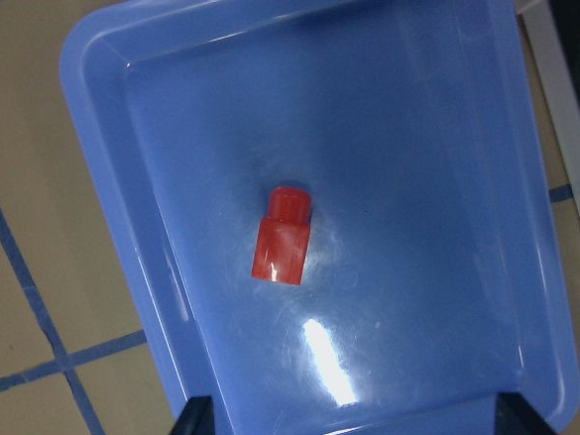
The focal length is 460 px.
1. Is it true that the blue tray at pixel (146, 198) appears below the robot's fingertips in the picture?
no
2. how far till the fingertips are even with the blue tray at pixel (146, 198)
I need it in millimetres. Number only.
142
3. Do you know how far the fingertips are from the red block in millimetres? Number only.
135
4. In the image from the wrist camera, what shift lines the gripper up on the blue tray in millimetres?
left 122; up 68
